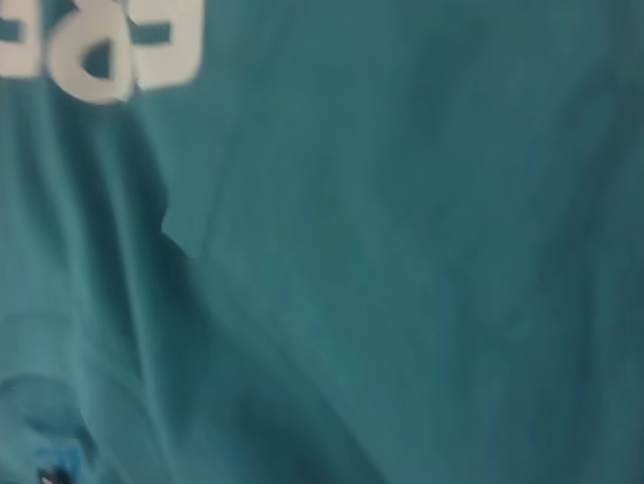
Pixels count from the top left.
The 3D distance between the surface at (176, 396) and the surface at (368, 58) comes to 0.118 m.
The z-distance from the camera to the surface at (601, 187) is 0.202 m.
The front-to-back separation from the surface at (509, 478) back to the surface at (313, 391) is 0.045 m.
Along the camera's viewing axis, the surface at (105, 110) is 0.324 m out.
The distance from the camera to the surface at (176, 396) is 0.289 m.
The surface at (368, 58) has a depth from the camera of 0.235 m.
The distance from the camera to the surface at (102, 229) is 0.322 m.
